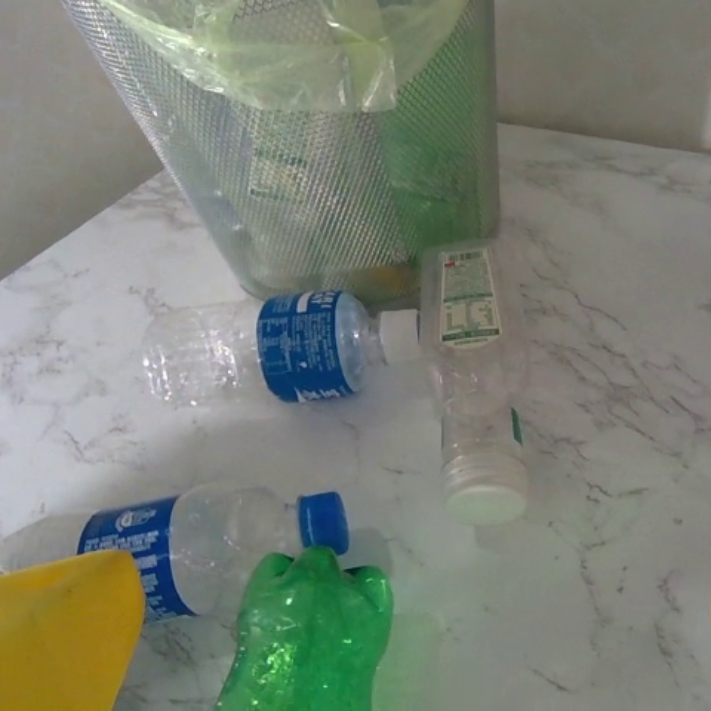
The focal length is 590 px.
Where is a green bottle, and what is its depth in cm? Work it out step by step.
Position in the image: (305, 645)
Edge pixels: (237, 620), (381, 657)
Apparent size = √((381 - 237)² + (657 - 620)²) = 149 px
Physical size ≈ 5.8 cm
Distance from the camera = focal length × physical size / apparent size = 590 × 5.8 / 149 = 23.0 cm
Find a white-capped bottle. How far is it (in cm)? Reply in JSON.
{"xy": [283, 344], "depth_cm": 31.9}
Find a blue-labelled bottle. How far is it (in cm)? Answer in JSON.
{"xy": [194, 533], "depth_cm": 25.3}
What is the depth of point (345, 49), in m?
0.252
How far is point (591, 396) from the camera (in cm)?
32.9
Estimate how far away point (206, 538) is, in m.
0.253
